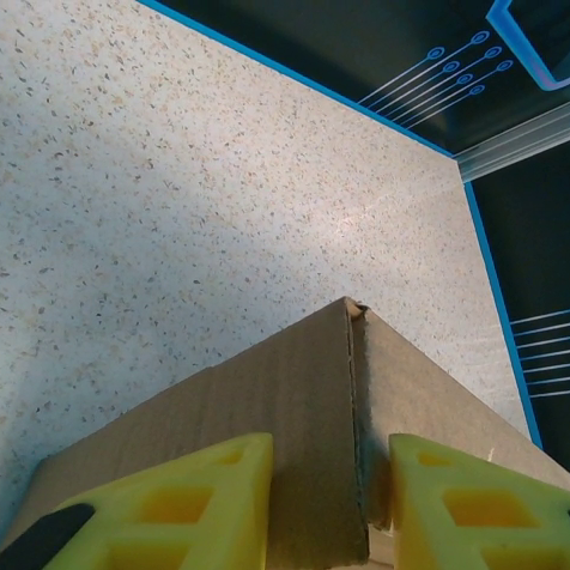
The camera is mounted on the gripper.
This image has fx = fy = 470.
How far must the arm move sideways so the gripper is aligned with the box @ (238,413)? [cm] Return JSON. Use signs: + is right.
=> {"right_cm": -2.1}
Give the along-axis distance from the fingertip plane to the box @ (238,413). [cm] Return JSON.
=> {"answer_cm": 1.6}
